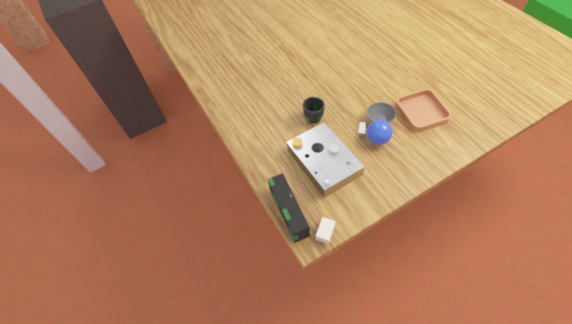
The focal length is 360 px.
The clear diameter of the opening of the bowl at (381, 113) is 76 millimeters.
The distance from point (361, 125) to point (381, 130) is 91 millimeters.
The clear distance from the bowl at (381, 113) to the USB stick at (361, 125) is 16 millimeters.
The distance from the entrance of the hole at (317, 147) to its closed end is 36 millimeters.
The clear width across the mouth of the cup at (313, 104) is 53 millimeters.
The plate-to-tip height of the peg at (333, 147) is 9 millimeters.
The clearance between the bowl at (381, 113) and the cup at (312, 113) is 119 millimeters.
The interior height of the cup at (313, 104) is 52 millimeters.
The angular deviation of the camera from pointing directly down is 34°.
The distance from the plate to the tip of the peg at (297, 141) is 10 millimeters.
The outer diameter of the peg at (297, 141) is 27 millimeters.
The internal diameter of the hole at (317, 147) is 33 millimeters.
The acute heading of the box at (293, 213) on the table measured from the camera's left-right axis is 67°.
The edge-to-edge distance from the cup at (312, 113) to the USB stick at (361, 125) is 104 millimeters.
